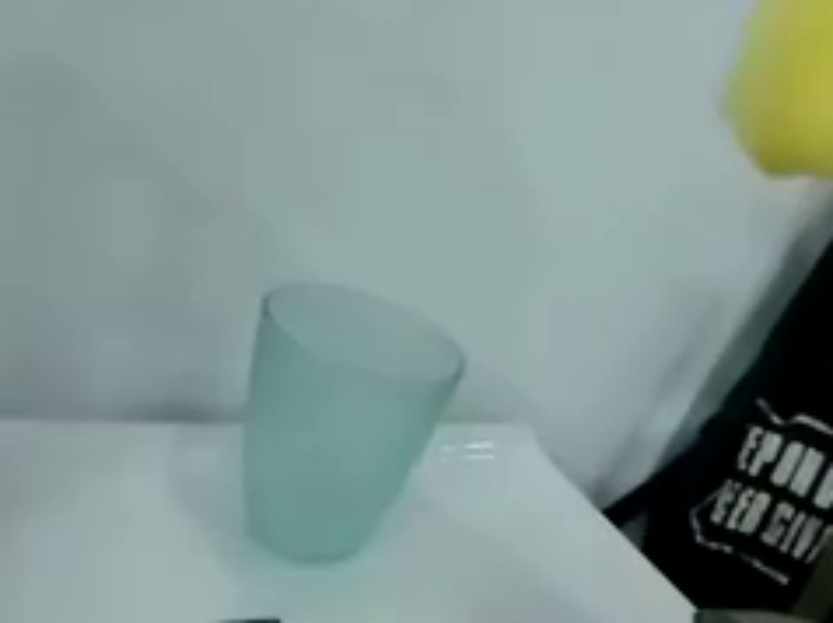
Q: Looking at the picture, what's the actual width of the pale green dimpled cup at (x=351, y=386)? Measure in meters. Round it. Leave out the unit.
A: 0.07
